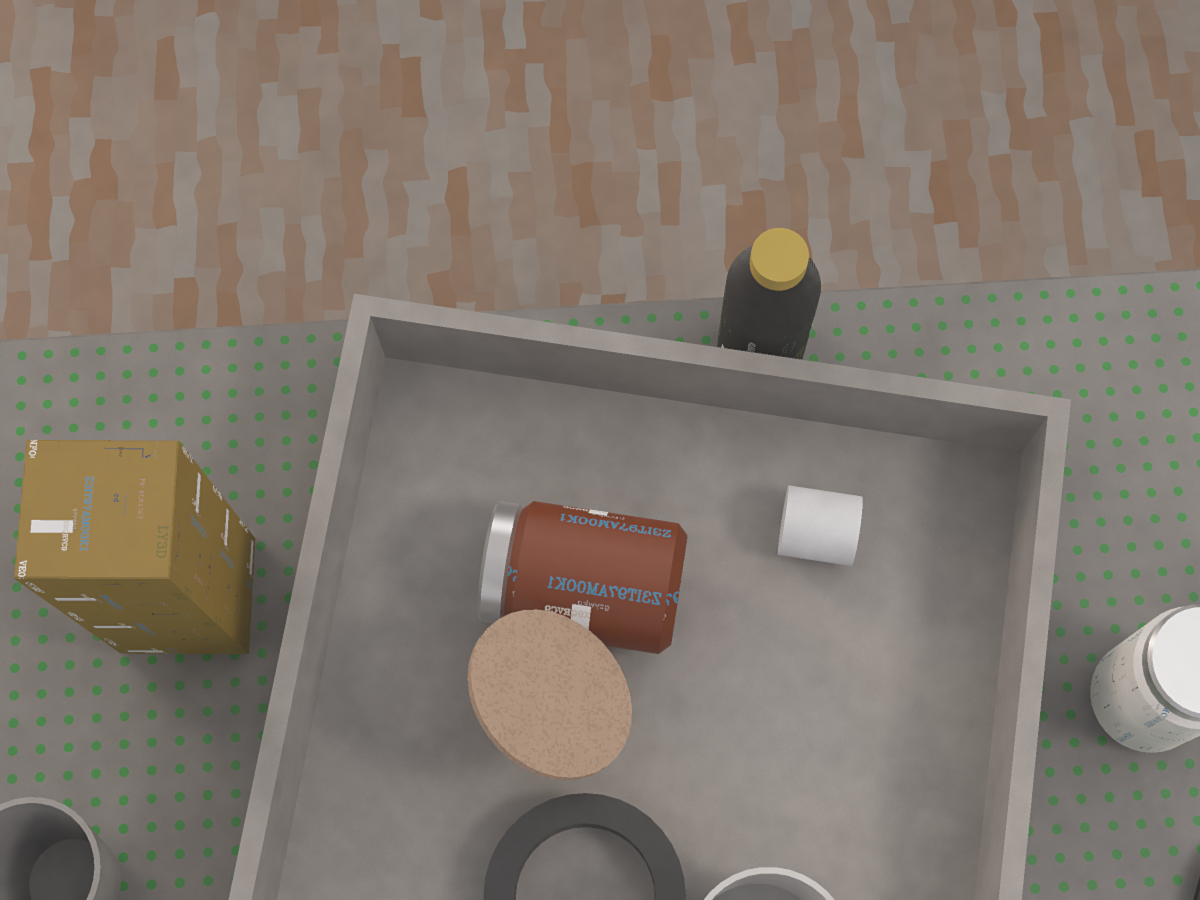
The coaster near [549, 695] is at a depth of 1016 millimetres.
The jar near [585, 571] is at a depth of 1042 millimetres.
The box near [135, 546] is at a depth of 917 millimetres.
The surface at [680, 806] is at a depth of 1079 millimetres.
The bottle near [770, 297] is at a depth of 1031 millimetres.
